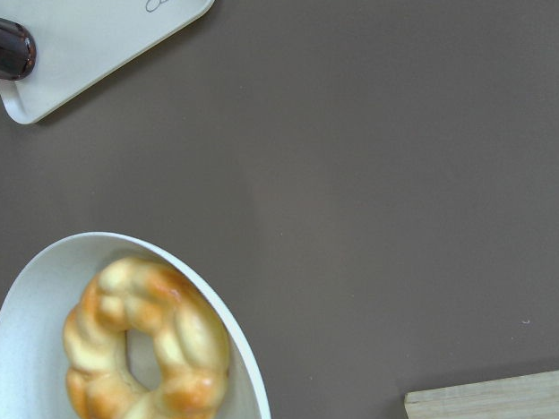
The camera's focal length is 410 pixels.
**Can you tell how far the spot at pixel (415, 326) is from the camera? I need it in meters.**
Roughly 0.355 m.

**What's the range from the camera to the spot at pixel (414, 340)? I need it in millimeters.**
357 mm.

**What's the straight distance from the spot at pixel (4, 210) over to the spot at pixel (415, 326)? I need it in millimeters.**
About 508 mm apart.

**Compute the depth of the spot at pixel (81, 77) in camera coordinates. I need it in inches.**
Depth: 18.0 in.

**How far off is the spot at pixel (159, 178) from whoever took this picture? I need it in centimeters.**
I'd estimate 43.6 cm.

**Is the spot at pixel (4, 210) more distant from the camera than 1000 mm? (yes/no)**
No

